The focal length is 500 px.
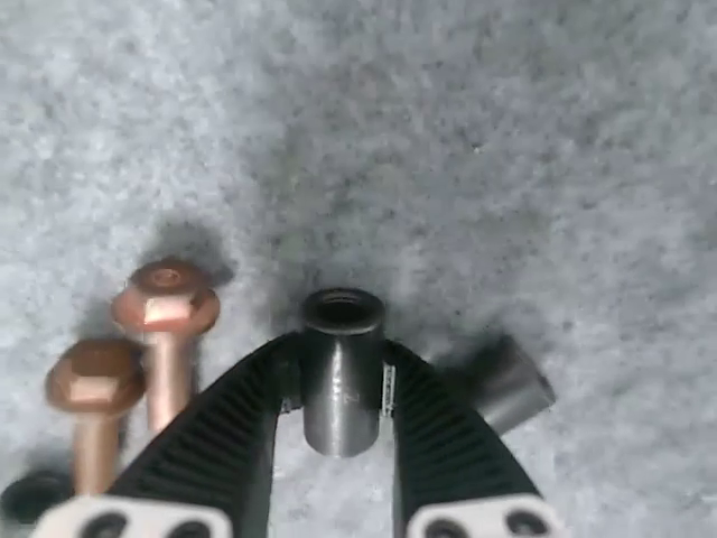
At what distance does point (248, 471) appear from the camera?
8.6 cm

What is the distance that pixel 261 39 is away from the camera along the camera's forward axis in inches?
3.56

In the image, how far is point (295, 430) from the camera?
0.133 metres

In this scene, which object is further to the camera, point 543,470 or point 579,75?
point 543,470

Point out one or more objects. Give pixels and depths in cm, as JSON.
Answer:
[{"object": "dark sleeve", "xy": [341, 392], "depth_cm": 10.4}, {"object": "grey carpet", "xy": [505, 133], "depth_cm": 9.8}]

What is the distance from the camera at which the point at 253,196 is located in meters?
0.104

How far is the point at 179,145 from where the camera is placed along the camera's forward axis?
0.325 feet

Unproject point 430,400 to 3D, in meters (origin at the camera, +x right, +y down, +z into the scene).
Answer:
(0.013, 0.027, 0.103)

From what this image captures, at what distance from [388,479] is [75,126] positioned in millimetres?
115

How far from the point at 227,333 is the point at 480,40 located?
0.082 meters

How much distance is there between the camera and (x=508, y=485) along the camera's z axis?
0.082 metres

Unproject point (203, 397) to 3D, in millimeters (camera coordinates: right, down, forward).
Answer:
(-33, 25, 99)

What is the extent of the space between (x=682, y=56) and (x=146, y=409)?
0.134 meters

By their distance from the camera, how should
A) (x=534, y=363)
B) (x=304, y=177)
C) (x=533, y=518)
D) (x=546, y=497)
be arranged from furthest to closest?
(x=546, y=497) > (x=534, y=363) > (x=304, y=177) > (x=533, y=518)

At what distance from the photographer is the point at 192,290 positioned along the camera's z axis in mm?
101

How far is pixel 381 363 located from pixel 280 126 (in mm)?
53

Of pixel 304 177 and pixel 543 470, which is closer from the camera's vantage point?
pixel 304 177

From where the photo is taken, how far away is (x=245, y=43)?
91 millimetres
